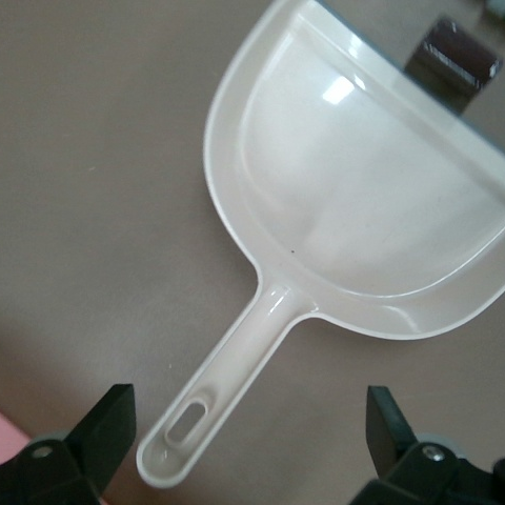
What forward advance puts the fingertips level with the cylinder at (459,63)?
Approx. 10.8 cm.
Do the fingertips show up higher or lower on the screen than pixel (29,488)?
Higher.
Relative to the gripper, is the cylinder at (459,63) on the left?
No.
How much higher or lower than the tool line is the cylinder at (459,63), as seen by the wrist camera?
17.6 cm up.
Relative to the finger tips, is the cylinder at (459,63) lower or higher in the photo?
Higher.
